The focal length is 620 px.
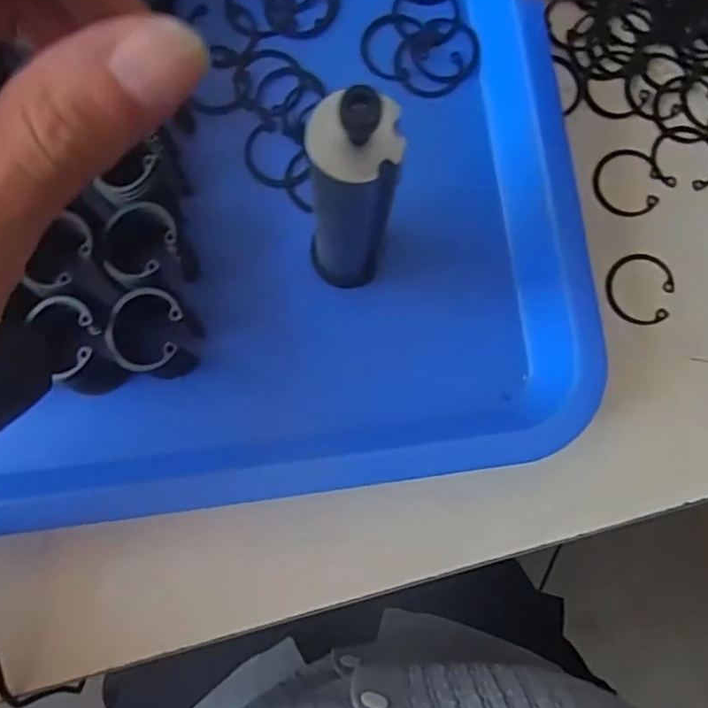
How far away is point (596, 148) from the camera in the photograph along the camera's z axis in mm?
327

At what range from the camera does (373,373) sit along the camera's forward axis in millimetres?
321

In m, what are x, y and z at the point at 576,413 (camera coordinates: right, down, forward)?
(0.098, 0.026, 0.280)

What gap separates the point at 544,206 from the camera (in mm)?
293

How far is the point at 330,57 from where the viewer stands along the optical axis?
0.325 meters

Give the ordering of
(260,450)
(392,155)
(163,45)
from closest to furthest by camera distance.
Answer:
1. (163,45)
2. (392,155)
3. (260,450)

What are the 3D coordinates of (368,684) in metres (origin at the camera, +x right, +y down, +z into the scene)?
(0.006, 0.144, 0.272)

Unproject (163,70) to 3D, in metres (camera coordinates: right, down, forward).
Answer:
(-0.031, -0.046, 0.101)

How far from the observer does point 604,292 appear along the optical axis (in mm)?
320

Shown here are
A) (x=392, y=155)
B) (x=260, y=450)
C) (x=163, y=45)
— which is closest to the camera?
(x=163, y=45)

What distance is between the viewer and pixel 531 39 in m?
0.299

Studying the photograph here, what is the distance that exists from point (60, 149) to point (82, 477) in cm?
20.2

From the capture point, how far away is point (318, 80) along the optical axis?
1.063 ft

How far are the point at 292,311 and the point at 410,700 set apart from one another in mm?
185

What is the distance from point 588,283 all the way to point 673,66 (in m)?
0.144

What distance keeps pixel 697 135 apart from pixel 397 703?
31.5cm

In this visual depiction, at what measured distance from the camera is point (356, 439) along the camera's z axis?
0.311 metres

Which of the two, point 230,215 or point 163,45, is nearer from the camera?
point 163,45

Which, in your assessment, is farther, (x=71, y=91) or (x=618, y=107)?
(x=618, y=107)

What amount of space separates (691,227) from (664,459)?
0.396 ft

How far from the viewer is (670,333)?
12.52 inches

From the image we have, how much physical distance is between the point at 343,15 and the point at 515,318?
182 millimetres
